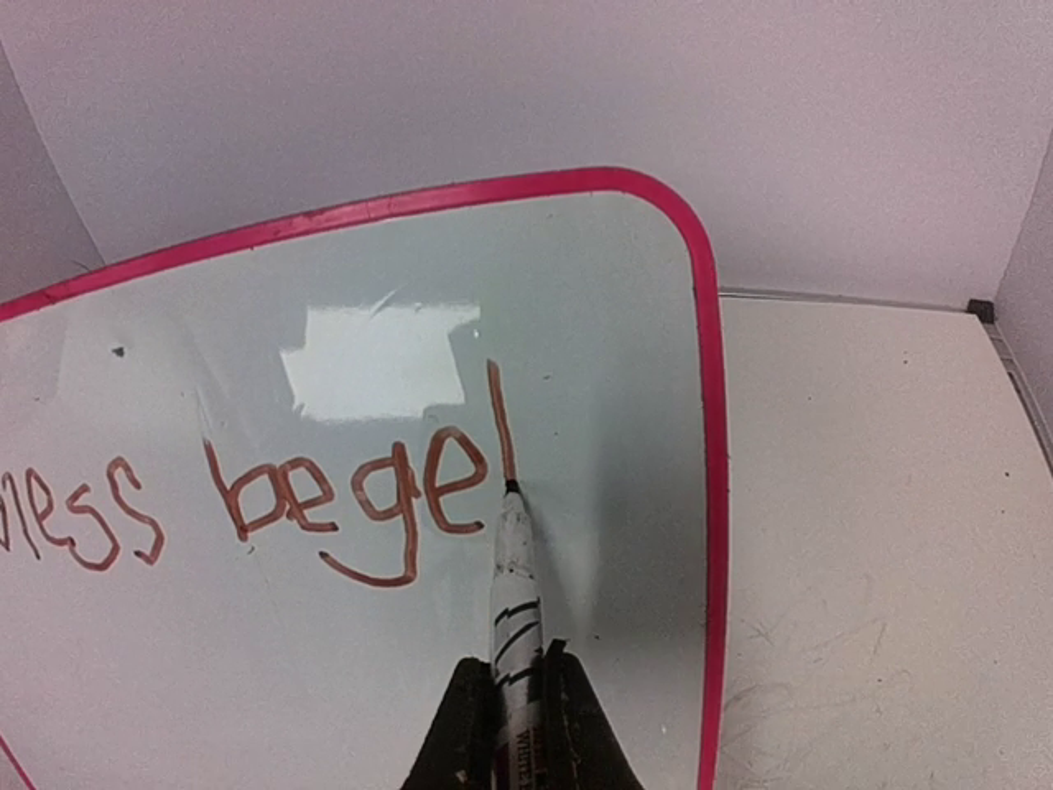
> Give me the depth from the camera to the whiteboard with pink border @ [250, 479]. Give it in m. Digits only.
0.14
